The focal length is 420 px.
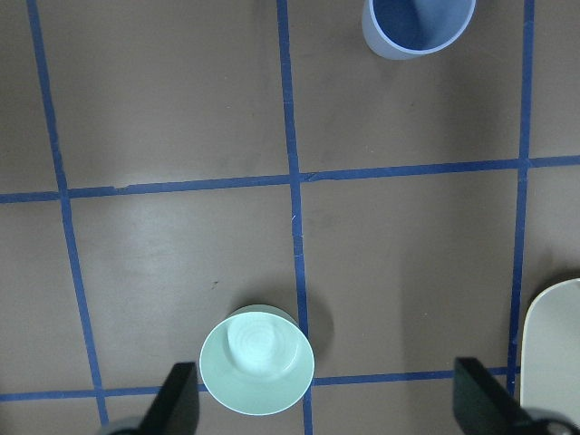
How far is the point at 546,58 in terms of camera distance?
412 mm

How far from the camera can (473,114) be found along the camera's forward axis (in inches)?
16.71

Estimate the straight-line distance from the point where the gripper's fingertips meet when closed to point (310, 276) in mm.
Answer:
304

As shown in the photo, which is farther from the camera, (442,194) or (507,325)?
(507,325)

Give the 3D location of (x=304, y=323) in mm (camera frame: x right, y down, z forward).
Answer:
(14, 120, 476)

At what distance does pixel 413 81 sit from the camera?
418mm

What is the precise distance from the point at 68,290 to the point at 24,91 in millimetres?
215

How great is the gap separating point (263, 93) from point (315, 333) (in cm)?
26.7

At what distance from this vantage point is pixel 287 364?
18.98 inches

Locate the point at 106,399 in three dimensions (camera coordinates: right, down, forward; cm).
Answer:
(-22.0, 21.6, 49.9)

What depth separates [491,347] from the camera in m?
0.480

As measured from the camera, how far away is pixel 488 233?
17.76 inches

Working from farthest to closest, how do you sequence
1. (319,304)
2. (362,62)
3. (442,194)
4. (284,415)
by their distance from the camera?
(284,415)
(319,304)
(442,194)
(362,62)

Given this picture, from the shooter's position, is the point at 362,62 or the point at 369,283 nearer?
the point at 362,62

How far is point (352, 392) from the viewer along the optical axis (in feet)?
1.621

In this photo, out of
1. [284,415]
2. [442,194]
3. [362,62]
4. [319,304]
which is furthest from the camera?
[284,415]

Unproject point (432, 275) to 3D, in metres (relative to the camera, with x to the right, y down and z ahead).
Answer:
(0.154, 0.063, 0.462)

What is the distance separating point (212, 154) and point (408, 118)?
20.3 cm

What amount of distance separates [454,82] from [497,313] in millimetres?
256

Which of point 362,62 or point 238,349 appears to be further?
point 238,349

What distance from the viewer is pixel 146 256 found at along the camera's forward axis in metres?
0.461

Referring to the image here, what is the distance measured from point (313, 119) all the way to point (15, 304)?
0.391m

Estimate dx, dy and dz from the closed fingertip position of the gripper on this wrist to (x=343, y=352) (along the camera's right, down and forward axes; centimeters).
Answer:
(4.8, 9.7, 32.3)

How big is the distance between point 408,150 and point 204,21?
239 mm

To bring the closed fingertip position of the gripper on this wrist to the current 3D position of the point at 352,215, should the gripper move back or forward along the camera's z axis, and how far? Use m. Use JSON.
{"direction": "forward", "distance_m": 0.288}

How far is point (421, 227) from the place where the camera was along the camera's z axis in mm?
450

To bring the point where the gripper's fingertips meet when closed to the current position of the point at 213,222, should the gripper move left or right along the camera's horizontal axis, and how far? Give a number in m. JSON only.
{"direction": "left", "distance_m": 0.096}
